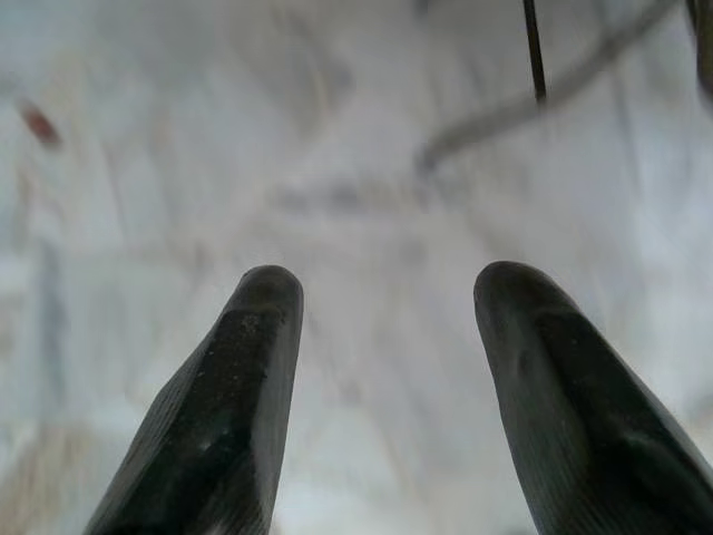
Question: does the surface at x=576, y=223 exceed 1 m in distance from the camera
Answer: no

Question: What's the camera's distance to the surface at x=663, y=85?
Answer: Depth: 0.861 m.

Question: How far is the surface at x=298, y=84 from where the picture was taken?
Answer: Approximately 0.947 m.

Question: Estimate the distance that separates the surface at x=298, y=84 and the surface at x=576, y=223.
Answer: About 0.617 m apart.

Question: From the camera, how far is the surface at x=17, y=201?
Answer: Roughly 0.929 m from the viewpoint.

